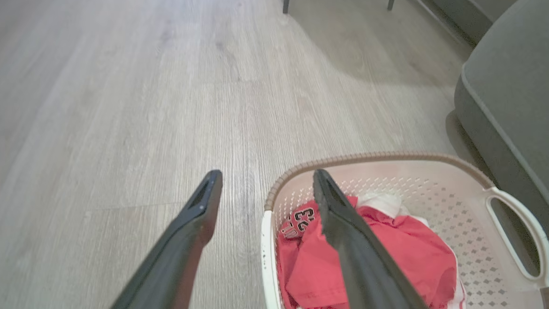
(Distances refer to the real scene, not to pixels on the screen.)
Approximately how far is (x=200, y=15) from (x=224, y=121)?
1.521ft

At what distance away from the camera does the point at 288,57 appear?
63.5 cm

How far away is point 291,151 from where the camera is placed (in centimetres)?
47.7

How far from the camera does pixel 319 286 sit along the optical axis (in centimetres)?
29.8

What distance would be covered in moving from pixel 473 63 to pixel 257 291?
55.8 cm

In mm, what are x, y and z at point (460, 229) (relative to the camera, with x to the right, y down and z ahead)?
(259, 105, 313)

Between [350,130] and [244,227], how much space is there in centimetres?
30.7

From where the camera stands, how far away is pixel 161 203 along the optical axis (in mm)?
414

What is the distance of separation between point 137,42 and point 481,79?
84.1 centimetres

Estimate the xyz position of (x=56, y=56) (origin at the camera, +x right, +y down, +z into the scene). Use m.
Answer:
(-0.623, -0.279, 0.614)

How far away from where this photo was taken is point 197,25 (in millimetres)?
704

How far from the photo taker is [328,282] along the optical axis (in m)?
0.297

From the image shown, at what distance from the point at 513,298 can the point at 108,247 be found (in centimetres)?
56.1

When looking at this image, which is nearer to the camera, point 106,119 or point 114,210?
point 114,210

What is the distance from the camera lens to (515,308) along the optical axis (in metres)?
0.240

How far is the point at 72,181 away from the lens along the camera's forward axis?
1.411 feet

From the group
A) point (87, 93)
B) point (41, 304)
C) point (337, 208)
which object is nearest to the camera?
point (337, 208)

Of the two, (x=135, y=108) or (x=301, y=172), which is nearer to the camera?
(x=301, y=172)

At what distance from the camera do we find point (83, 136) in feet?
1.583

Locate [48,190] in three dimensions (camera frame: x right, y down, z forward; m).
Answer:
(-0.433, 0.069, 0.421)

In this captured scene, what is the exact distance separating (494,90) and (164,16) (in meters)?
0.889

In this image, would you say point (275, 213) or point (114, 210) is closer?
point (275, 213)

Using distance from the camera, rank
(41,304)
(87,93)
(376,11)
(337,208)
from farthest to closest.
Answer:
(376,11) → (87,93) → (41,304) → (337,208)
